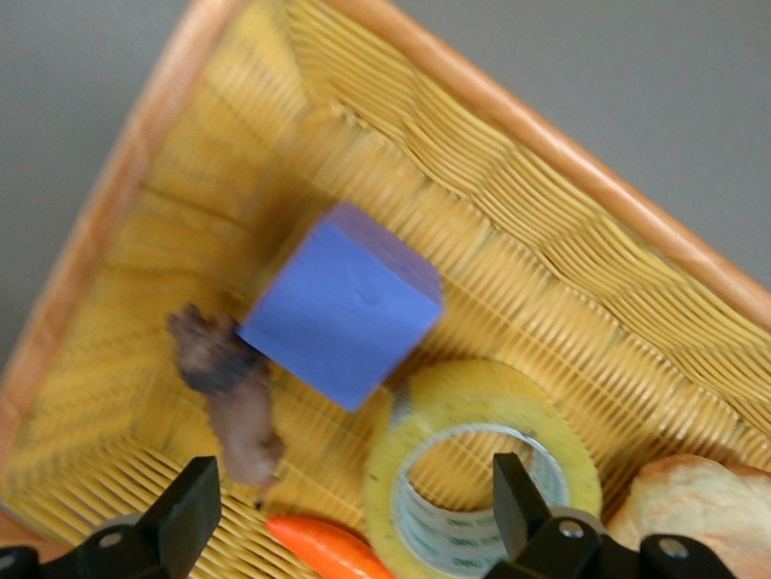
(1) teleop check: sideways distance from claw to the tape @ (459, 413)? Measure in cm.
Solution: 4.4 centimetres right
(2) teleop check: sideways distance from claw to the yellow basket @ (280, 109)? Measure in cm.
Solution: 3.7 centimetres left
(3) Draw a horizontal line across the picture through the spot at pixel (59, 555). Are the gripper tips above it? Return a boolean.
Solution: true
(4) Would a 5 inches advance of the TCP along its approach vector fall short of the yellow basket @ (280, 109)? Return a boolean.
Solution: false
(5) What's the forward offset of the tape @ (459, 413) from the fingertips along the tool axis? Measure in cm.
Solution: around 4.7 centimetres
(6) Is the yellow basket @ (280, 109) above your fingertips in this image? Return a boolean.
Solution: true
